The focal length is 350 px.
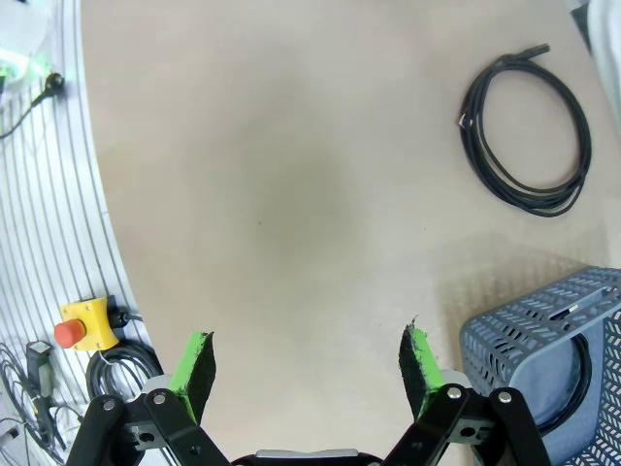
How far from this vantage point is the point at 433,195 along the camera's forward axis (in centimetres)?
31.3

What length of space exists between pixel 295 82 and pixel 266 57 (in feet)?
0.131

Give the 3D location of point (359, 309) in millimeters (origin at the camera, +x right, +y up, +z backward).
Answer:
(47, -65, -323)

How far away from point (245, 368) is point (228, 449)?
11.2 centimetres

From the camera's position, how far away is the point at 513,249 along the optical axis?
0.314 m

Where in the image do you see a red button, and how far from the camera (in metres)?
(68,334), 0.388 metres

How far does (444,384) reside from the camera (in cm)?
9.0

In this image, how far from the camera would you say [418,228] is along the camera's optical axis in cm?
31.5

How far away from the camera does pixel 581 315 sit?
21.5 cm

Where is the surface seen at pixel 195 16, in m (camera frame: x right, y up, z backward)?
(-0.121, 0.238, -0.305)

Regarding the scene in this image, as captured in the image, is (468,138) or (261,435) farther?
(261,435)

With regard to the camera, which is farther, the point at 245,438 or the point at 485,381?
the point at 245,438

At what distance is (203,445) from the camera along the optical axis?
0.228ft

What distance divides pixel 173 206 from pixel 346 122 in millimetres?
183

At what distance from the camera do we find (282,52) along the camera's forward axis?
307mm

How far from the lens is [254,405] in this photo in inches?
13.16

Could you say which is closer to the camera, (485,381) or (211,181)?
(485,381)

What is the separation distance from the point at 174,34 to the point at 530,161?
0.396 meters
